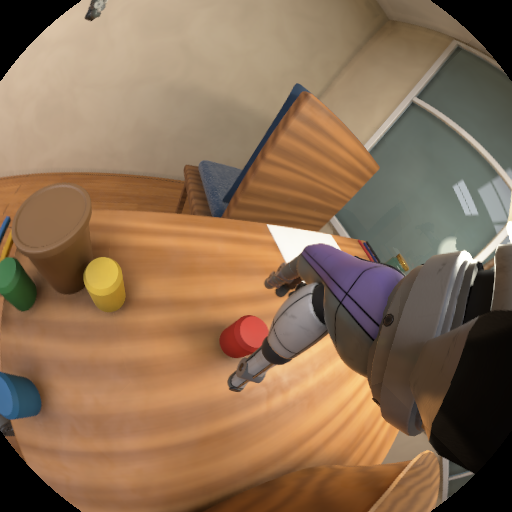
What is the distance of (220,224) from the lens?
35.5 centimetres

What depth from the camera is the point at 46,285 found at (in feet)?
0.401

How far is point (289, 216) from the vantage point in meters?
0.651

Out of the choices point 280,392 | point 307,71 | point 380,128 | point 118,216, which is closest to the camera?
point 280,392

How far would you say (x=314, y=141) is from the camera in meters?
0.402

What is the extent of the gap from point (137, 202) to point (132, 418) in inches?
55.05

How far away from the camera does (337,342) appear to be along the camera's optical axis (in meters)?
0.065

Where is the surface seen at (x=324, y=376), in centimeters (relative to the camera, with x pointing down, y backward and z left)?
(20.7, -25.9, -11.7)

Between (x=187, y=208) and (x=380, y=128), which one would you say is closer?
(x=380, y=128)

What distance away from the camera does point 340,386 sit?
25.9 cm

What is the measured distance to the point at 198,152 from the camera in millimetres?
1390

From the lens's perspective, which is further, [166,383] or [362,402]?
[362,402]

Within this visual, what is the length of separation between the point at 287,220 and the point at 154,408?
0.652 metres

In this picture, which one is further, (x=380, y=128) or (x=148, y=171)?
(x=148, y=171)

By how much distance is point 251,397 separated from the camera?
7.45 inches

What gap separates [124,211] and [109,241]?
0.068 m

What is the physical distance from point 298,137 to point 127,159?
1475 mm

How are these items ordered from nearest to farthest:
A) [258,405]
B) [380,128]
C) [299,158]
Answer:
[258,405], [299,158], [380,128]

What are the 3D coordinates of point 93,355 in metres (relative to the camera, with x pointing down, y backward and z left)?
(0.107, -0.125, 0.174)

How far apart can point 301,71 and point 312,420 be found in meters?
1.941

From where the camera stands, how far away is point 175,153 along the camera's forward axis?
1.307 m

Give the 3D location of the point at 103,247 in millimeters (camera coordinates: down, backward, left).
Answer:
(-12, -200, 214)

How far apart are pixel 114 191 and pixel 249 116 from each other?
48.71 inches
